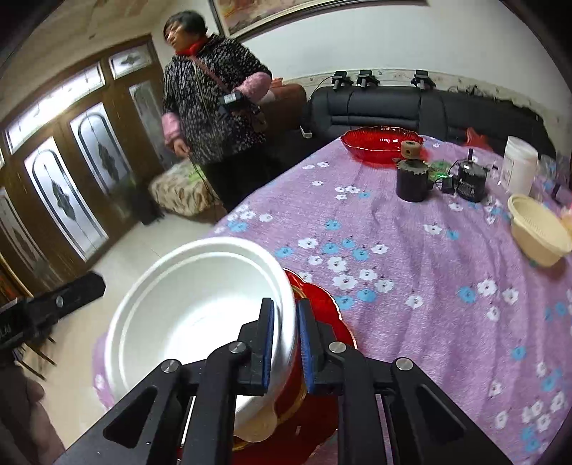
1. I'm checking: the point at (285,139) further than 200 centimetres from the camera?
Nope
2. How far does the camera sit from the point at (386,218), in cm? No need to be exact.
29 centimetres
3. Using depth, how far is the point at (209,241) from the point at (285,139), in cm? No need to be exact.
142 centimetres
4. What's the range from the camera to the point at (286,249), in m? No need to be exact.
0.30 metres
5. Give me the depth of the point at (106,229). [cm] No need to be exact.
220 centimetres
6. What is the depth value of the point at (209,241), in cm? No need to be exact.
17 centimetres
